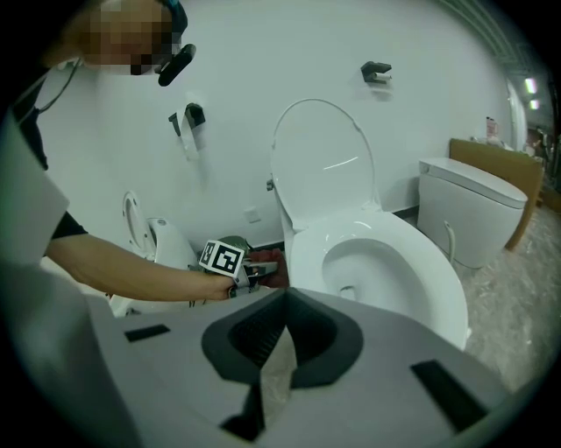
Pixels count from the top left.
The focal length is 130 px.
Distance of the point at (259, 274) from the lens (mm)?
320
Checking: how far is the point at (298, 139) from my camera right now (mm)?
392
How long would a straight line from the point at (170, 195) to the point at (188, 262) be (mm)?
528
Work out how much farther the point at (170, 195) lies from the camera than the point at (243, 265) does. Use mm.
472
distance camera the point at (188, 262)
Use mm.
647
